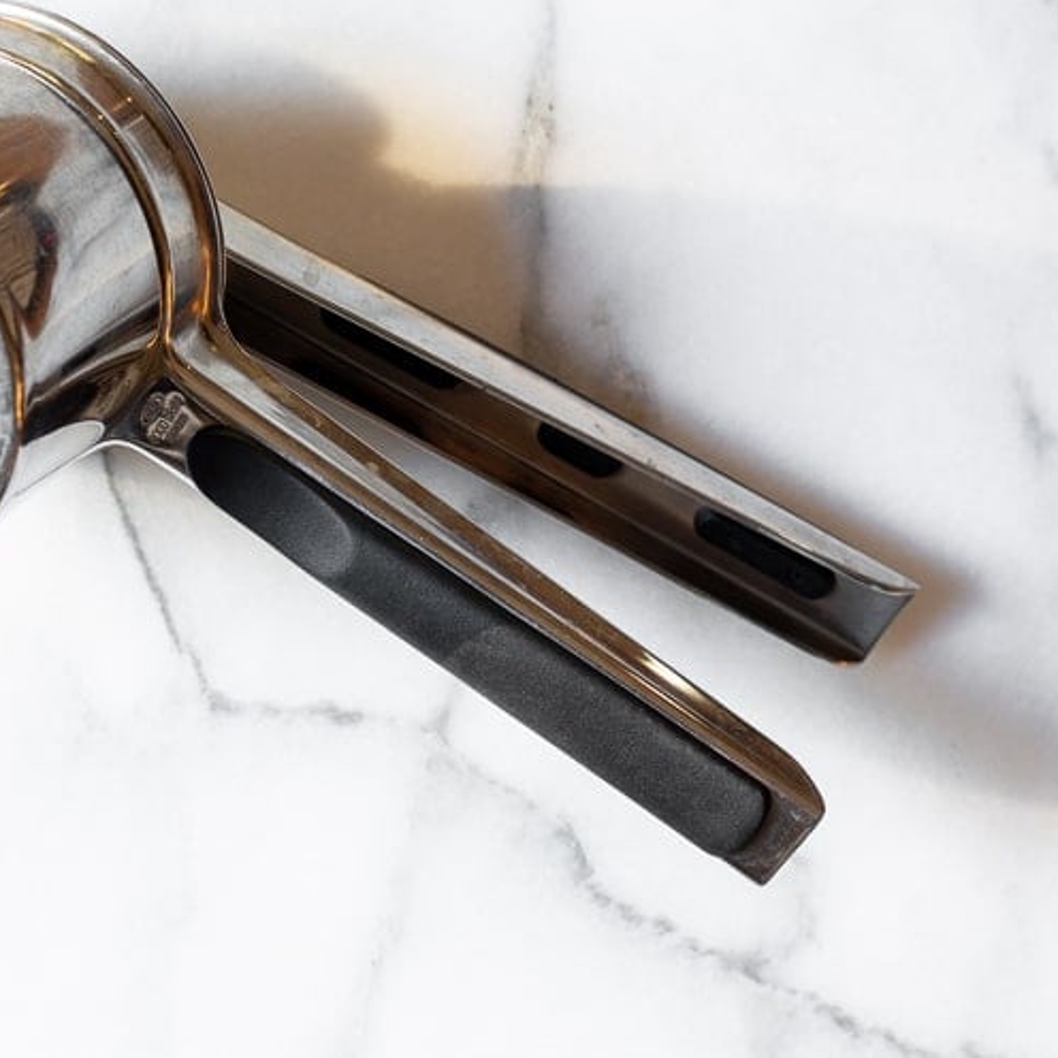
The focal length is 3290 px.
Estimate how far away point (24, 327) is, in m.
0.549
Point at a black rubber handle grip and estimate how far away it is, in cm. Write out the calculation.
Pixel: (483, 645)
Endpoints: (193, 444), (756, 832)
Span in pixels = √((756 - 193)² + (832 - 444)²) = 684 px
Real span ≈ 11.6 cm
Depth = focal length · real span / span in pixels = 3290 · 11.6 / 684 = 55.8 cm
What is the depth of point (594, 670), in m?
0.550
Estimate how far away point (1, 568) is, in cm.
66.4
